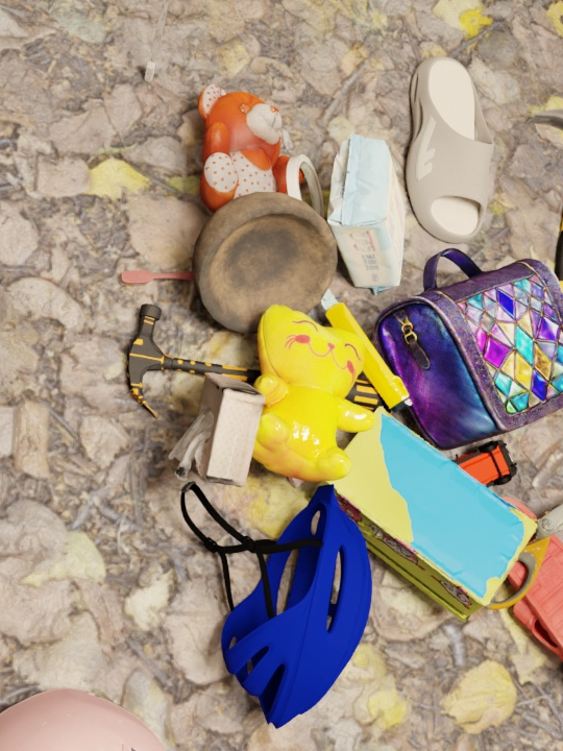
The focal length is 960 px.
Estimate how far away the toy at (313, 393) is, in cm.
101.6
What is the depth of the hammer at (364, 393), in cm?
108.2
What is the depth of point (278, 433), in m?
1.050
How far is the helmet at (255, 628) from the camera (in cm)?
95.6
